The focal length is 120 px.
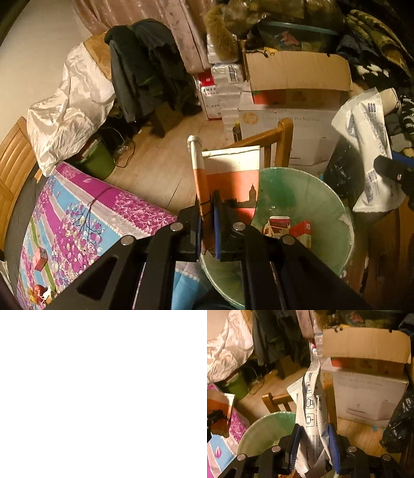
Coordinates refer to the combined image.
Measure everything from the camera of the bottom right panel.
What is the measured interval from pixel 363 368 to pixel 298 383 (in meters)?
0.499

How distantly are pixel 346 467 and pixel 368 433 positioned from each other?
0.819m

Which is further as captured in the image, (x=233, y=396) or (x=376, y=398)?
(x=376, y=398)

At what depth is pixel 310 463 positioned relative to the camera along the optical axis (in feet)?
0.340

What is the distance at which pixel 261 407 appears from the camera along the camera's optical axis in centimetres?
120.1

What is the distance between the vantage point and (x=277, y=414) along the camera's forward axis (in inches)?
12.62

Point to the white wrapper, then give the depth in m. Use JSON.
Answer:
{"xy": [312, 411], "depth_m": 0.120}

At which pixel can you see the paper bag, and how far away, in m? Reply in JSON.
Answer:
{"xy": [219, 404], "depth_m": 0.174}

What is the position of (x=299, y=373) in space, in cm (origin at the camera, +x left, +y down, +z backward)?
(13.9, -26.5, -153.1)

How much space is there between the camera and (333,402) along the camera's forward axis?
41.5 centimetres

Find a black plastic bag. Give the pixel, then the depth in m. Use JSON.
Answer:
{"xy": [402, 423], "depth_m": 0.439}

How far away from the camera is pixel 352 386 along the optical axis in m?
0.621

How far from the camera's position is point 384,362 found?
1.531 ft

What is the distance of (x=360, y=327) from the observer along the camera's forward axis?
15.44 inches

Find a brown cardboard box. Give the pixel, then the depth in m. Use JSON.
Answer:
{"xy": [366, 343], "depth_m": 0.394}

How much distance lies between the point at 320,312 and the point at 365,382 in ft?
1.398

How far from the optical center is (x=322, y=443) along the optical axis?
0.110 meters

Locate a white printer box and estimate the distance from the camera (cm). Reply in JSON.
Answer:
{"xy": [368, 396], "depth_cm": 60.7}

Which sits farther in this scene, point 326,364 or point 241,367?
point 241,367

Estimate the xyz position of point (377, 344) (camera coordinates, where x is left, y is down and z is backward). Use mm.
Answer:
(-256, -194, -371)

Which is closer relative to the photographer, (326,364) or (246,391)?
(326,364)

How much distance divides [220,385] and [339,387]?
135.0cm
